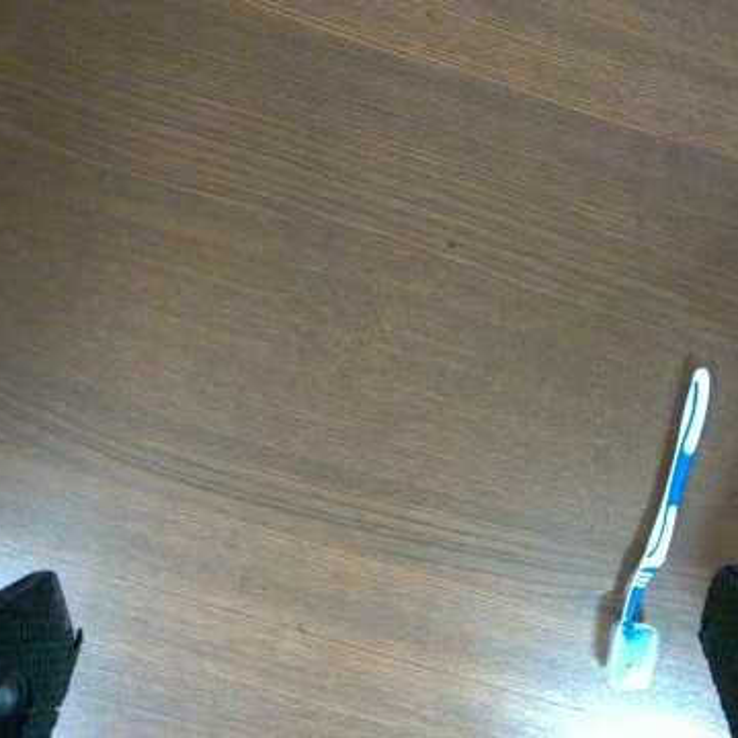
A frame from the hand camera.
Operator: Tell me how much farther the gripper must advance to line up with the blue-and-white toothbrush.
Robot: 8.1 inches.
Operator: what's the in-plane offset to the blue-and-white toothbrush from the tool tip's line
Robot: You'd go 5.5 inches to the right and 9.8 inches down.
